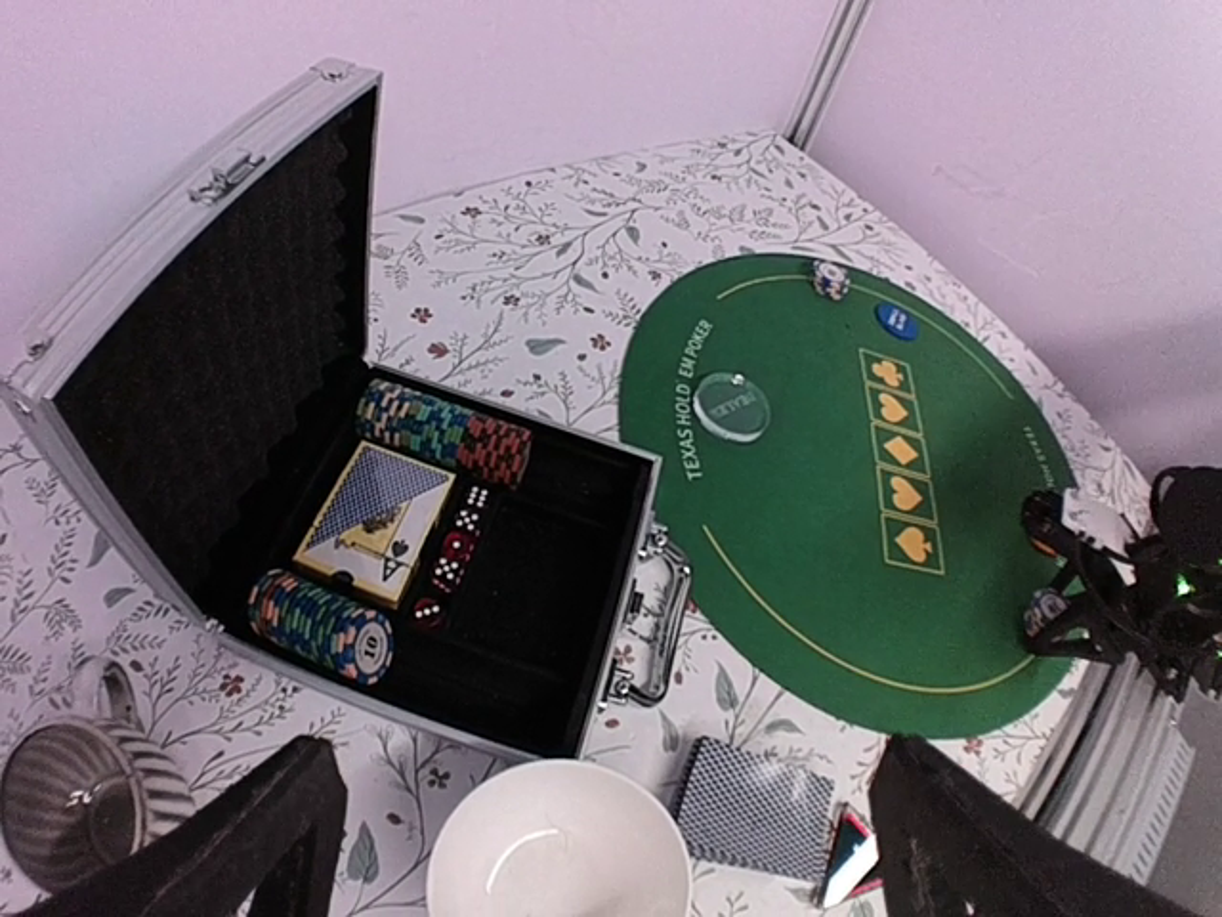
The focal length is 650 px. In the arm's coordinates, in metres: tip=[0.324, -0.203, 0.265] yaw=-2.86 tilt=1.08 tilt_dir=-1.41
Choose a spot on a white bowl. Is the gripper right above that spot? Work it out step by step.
White bowl: at (558, 839)
Spot straight below the gripper: (505, 828)
Error right in the image ≈ 0.028 m
Error up in the image ≈ -0.003 m
Image right, in the arm's axes = (cos(yaw), sin(yaw)) = (cos(-2.86), sin(-2.86)) = (-0.961, -0.278)
Image up, in the arm's axes = (-sin(yaw), cos(yaw)) = (0.278, -0.961)
Move = error right × image right + error up × image up = 0.028 × (-0.961, -0.278) + (-0.003) × (0.278, -0.961) = (-0.028, -0.005) m
Goal = tip + move = (0.324, -0.203) + (-0.028, -0.005) = (0.296, -0.208) m
Length of the move = √((-0.028)² + (-0.005)²) = 0.028 m
Lined up (within 0.02 m)? 0.028 ≥ 0.02, so no
